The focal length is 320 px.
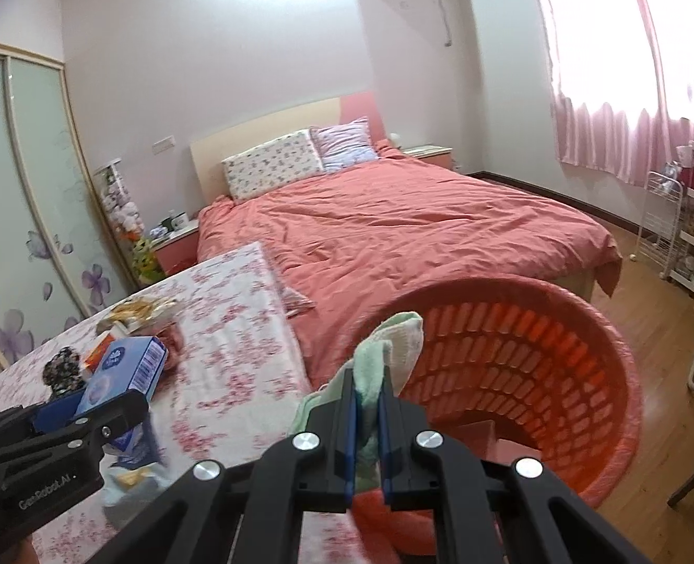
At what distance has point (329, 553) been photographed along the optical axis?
0.129m

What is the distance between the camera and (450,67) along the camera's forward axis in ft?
7.946

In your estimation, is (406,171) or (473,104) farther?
(473,104)

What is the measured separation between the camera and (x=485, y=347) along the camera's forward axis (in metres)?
0.362

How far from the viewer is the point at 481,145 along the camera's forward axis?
2.867 meters

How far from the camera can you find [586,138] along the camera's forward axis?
1681 mm

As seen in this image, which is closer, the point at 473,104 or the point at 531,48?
the point at 531,48

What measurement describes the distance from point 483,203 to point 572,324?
1009mm

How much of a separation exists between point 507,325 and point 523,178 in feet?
9.143

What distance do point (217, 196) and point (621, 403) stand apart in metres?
2.477

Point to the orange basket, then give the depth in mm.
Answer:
[551,347], 294 mm

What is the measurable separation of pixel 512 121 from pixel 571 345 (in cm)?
286.5

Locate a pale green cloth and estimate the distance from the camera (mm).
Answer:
(390, 353), 123 mm

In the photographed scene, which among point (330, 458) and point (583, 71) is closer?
point (330, 458)

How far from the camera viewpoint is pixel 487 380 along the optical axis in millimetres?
386

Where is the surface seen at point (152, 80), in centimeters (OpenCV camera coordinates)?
(-150.2, -155.8, 175.3)

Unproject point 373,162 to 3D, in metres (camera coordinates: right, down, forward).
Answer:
(0.174, -0.841, 2.148)

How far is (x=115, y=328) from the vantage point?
0.314m

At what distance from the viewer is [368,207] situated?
1.425 m
